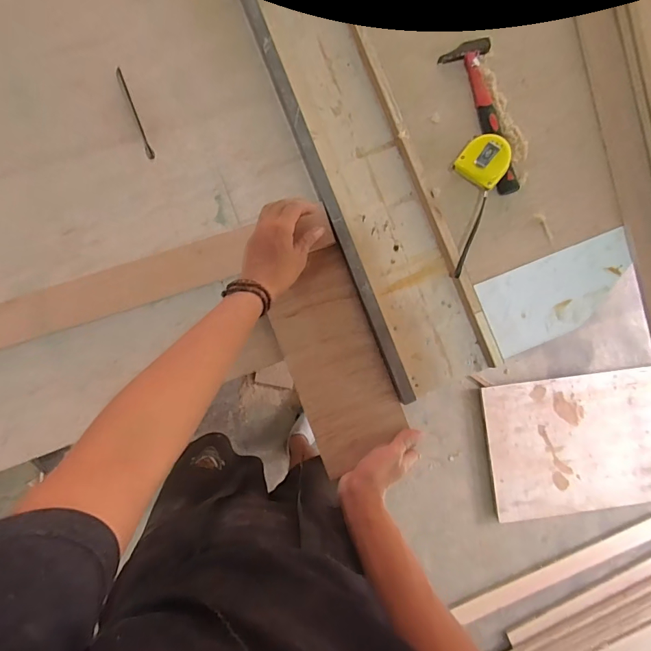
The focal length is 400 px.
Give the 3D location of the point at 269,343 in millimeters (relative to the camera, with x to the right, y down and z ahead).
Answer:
(-83, 27, 595)

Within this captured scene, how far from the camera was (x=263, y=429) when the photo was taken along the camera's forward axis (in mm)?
1478

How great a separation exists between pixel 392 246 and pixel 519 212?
21.2cm

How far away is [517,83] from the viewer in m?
0.64

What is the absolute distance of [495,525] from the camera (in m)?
1.49

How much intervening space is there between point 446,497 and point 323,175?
1.33 m

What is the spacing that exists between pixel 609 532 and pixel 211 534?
5.468 ft

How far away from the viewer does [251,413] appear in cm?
148.7

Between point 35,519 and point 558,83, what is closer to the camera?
point 35,519

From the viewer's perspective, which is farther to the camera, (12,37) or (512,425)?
(512,425)

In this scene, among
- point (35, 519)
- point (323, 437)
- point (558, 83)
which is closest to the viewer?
point (35, 519)

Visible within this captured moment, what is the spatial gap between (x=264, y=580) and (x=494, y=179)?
0.59m

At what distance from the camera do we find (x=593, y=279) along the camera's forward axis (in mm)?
626

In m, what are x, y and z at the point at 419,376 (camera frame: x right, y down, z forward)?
(0.137, 0.074, 0.584)

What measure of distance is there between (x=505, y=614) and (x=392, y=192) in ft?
5.42

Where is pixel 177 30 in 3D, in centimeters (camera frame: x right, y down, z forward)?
(-23.3, -46.5, 63.1)

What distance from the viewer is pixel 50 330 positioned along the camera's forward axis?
23.22 inches

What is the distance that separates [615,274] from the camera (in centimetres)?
63.0

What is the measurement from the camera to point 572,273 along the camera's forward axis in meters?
0.63

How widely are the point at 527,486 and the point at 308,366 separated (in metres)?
1.33

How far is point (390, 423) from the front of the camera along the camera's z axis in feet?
1.88

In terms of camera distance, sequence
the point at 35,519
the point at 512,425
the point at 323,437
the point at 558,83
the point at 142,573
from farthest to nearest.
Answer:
the point at 512,425 > the point at 558,83 > the point at 323,437 > the point at 142,573 > the point at 35,519

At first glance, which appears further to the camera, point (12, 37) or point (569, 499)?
point (569, 499)
